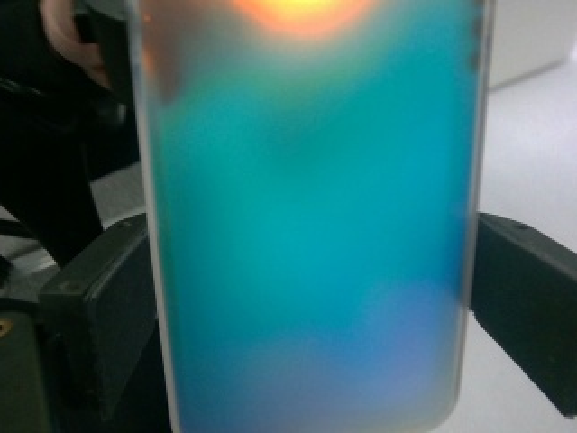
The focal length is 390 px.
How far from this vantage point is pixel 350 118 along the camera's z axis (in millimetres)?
74

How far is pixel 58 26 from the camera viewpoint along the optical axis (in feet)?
0.609

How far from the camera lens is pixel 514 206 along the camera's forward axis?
27.0 cm

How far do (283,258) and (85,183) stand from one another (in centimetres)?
43.0

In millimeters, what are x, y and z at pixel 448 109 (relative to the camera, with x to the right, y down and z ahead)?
(31, -21, 78)

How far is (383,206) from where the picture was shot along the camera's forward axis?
7.7 centimetres

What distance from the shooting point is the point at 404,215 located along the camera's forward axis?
0.078 meters

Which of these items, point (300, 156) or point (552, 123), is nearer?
point (300, 156)

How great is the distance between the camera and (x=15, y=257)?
5.012 feet

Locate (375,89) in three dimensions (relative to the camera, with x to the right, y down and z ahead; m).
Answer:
(0.016, -0.024, 0.074)

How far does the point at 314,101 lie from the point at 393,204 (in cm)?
2.5

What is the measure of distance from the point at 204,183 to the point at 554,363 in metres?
0.073

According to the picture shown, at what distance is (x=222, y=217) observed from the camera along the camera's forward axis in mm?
75

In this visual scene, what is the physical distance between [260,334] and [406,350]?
1.15 inches

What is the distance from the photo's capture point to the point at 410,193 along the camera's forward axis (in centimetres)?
7.8

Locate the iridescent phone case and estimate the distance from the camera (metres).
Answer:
[312,224], 0.076 metres

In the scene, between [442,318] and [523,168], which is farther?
[523,168]

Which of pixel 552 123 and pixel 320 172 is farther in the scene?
pixel 552 123
